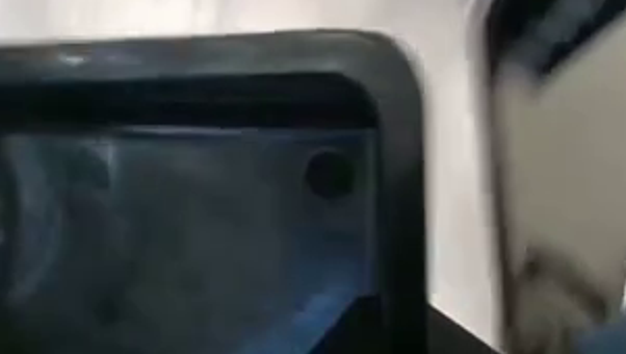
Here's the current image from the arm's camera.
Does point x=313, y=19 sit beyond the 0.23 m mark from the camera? yes
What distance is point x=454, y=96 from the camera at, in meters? about 0.516 m
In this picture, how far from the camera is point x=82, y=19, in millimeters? about 428 mm
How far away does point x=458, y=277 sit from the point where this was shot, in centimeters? about 45.2 cm
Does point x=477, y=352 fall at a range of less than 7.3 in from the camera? yes
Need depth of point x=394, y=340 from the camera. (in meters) about 0.086 m
